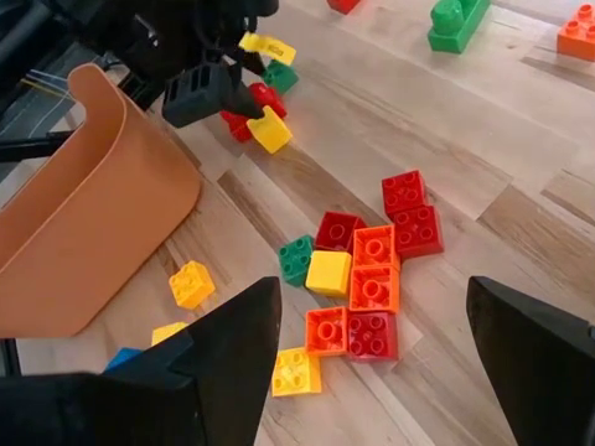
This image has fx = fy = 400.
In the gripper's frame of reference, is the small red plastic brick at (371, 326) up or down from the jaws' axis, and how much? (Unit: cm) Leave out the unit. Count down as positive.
11
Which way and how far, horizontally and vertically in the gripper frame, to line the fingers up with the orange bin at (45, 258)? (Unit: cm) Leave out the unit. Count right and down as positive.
(-27, 9)
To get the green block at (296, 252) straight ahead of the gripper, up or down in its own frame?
down
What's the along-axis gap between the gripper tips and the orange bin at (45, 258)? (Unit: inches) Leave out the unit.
9
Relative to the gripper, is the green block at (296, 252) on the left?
yes
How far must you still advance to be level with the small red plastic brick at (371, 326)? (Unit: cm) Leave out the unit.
14
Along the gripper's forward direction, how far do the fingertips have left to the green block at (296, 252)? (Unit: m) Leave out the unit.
0.21
